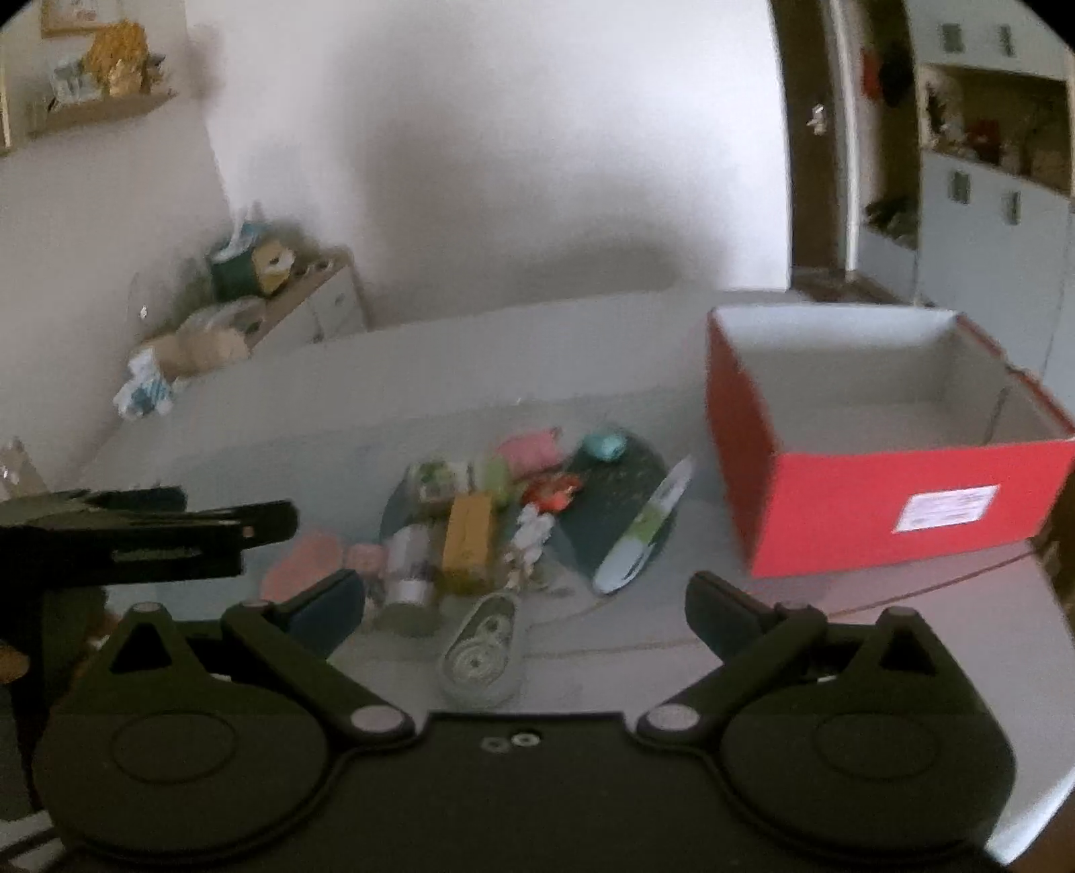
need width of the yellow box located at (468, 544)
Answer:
In reality, the yellow box located at (468, 544) is 3.0 centimeters wide.
